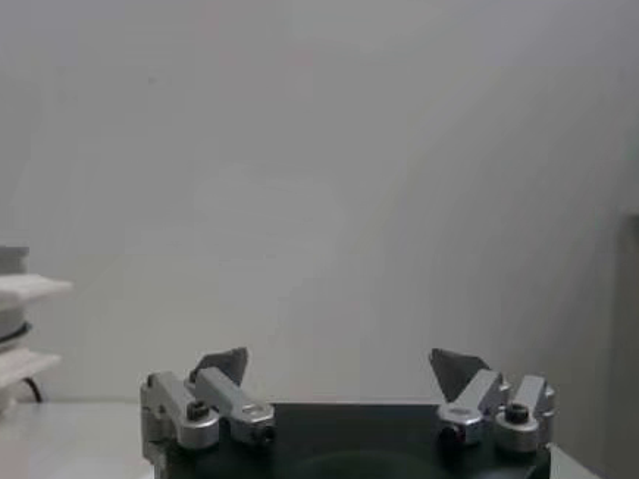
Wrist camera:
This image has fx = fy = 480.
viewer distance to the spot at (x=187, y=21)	696 millimeters.
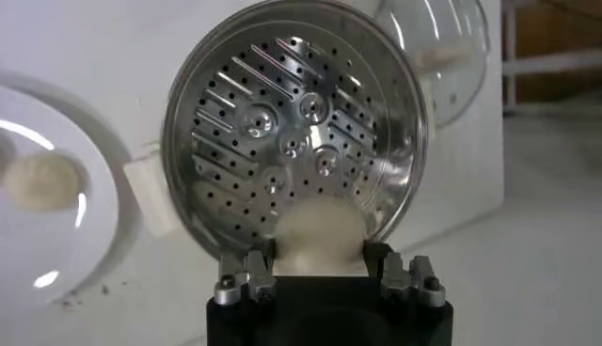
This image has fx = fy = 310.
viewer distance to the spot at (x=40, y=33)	396 millimeters.
